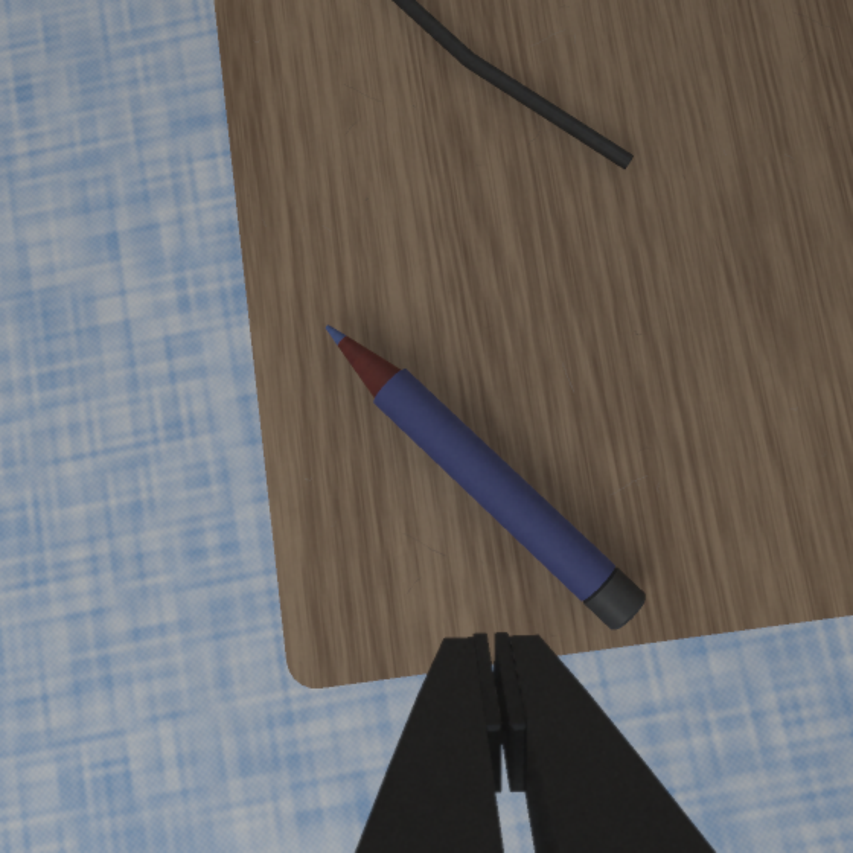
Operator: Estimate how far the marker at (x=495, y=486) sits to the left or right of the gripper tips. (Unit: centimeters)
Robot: Right: 1.2 centimeters.
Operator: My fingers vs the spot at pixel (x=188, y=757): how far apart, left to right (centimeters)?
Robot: Left: 8.1 centimeters.
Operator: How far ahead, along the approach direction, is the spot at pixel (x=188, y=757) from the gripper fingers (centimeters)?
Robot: Around 8.6 centimeters.
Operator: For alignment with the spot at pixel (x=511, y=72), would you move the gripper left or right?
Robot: Right.
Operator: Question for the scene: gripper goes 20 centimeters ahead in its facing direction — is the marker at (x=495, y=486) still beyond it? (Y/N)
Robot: N.
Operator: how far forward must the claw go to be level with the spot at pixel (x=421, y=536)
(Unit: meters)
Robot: Around 0.110 meters.
